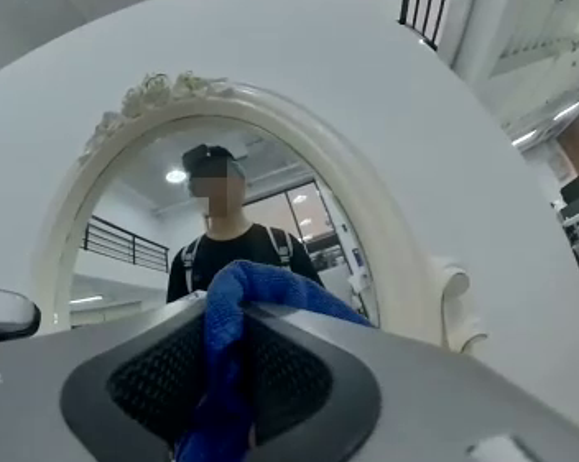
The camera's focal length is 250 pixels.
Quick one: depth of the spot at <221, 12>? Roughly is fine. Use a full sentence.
The depth of the spot at <221, 12> is 0.48 metres.
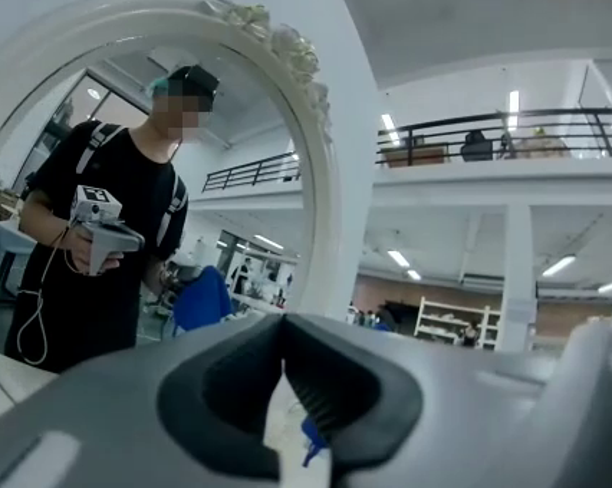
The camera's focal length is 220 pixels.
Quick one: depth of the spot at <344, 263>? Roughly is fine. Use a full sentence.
The depth of the spot at <344, 263> is 0.56 metres.
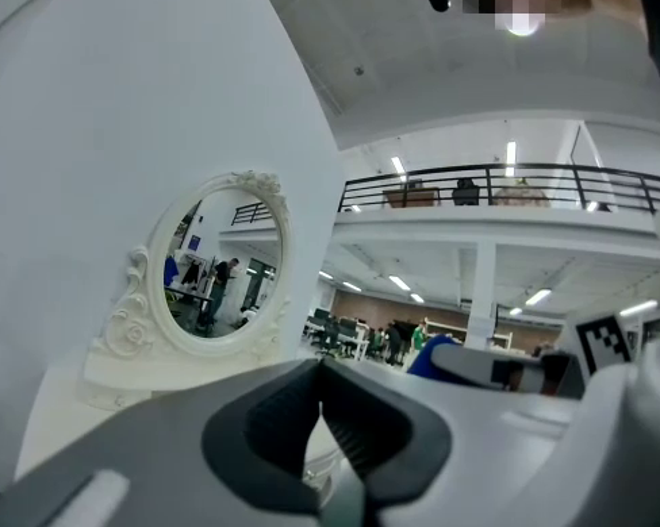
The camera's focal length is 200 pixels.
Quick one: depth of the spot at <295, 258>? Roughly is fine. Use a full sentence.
The depth of the spot at <295, 258> is 0.97 metres.
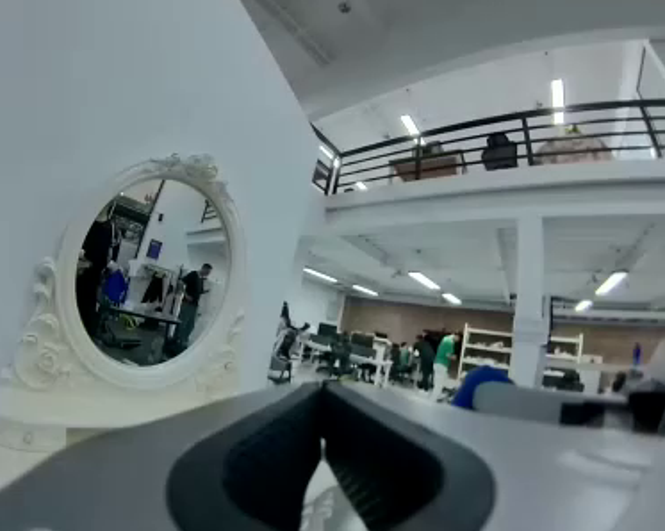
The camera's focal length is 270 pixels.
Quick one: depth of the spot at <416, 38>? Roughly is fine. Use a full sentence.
The depth of the spot at <416, 38> is 3.34 metres.
